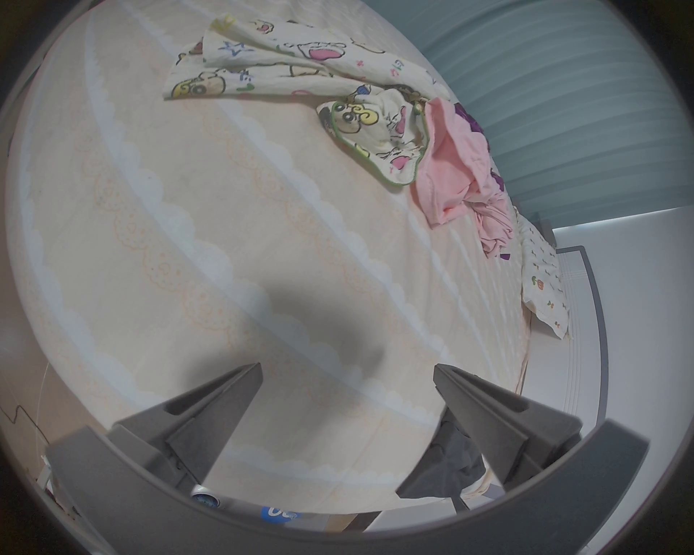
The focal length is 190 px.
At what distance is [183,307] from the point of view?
0.073 metres

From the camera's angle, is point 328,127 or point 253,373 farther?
point 328,127

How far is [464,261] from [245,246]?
0.286 metres

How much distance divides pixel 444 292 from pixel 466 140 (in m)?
0.184

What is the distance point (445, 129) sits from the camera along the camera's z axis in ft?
0.519

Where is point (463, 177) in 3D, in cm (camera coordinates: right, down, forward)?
(13.5, -11.6, 17.9)

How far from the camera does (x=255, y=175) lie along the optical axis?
0.100 meters

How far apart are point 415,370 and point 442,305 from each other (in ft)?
0.270

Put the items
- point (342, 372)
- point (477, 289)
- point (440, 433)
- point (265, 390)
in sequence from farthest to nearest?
point (477, 289) > point (440, 433) > point (342, 372) > point (265, 390)

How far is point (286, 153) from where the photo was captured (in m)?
0.113

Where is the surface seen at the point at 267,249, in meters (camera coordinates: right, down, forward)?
(-0.045, -0.016, 0.102)

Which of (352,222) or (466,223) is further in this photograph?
(466,223)

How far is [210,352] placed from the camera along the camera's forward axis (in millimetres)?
78

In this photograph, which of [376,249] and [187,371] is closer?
[187,371]

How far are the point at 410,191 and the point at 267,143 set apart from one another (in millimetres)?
147

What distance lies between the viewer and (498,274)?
0.394m

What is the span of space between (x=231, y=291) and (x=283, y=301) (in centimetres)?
2.9

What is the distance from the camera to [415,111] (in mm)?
150

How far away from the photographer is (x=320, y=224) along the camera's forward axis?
124 mm

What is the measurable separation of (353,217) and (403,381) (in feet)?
0.494

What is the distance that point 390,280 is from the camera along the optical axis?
0.516 ft

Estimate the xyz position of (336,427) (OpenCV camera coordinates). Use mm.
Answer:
(-7, 107, 112)

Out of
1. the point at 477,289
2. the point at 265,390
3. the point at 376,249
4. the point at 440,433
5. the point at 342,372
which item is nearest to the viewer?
the point at 265,390
